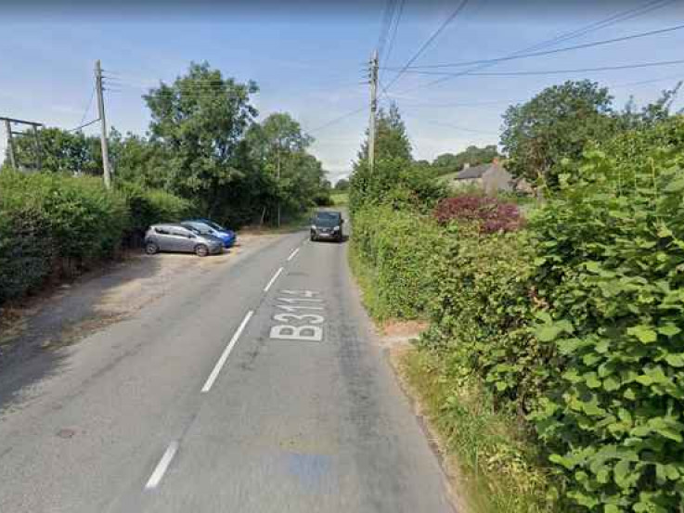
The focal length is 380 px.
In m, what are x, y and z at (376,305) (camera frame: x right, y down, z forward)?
(0.76, 1.14, 8.86)

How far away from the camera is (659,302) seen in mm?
1840

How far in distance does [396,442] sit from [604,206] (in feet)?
10.4

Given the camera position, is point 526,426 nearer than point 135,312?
Yes

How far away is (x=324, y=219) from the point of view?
77.7 feet

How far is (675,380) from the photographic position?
1.78m

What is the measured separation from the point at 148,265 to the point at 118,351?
938 centimetres

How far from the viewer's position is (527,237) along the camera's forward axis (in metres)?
3.33

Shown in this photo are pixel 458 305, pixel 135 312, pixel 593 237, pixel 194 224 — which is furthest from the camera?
pixel 194 224

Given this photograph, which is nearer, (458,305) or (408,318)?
(458,305)

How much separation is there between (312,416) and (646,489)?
3387 millimetres

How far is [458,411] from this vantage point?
4242 millimetres

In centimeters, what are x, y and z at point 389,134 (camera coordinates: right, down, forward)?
(547, -1477, 4600)

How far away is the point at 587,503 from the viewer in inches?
82.3

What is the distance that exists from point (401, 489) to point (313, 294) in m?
7.43

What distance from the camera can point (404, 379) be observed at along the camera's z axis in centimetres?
578

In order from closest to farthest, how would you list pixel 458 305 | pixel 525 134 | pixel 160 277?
pixel 458 305
pixel 160 277
pixel 525 134

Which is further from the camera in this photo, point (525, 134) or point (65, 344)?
point (525, 134)

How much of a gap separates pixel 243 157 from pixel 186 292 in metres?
18.2

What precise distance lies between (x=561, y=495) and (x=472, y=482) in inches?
33.3

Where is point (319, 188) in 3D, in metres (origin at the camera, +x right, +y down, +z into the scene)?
(-4.67, -13.27, 73.38)

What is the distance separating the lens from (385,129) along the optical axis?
158 ft

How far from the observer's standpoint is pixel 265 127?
49765 millimetres
